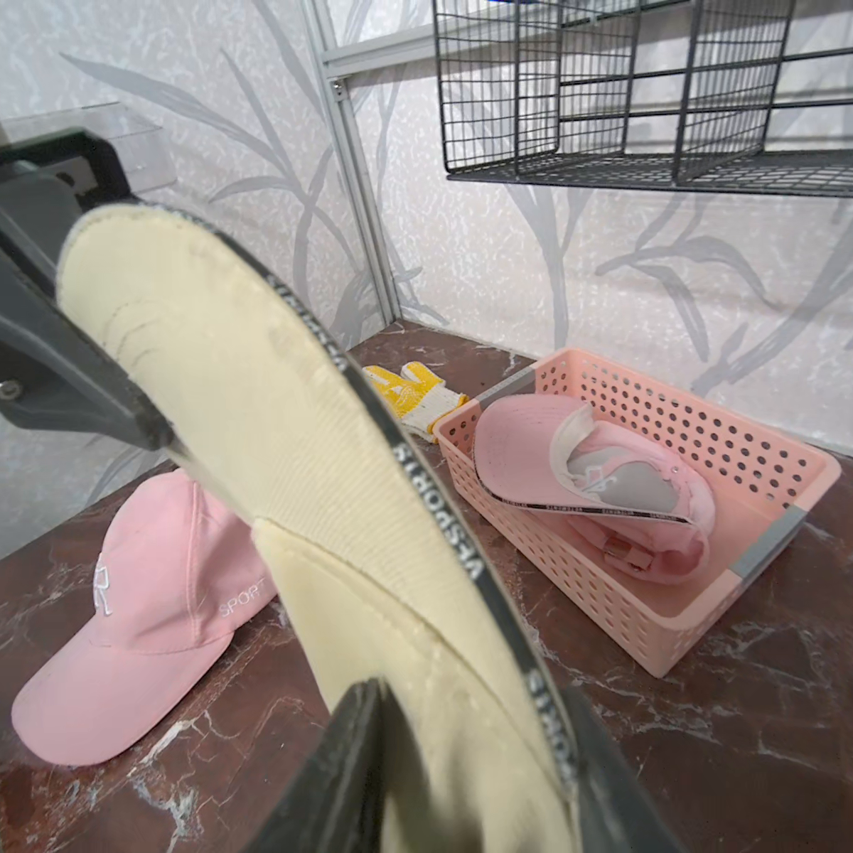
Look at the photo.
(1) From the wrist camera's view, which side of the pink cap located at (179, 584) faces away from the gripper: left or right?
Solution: left
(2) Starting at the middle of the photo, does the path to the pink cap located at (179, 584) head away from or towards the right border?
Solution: away from
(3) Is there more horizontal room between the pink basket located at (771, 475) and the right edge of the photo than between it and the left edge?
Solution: no
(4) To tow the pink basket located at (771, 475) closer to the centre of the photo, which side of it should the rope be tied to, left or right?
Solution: left
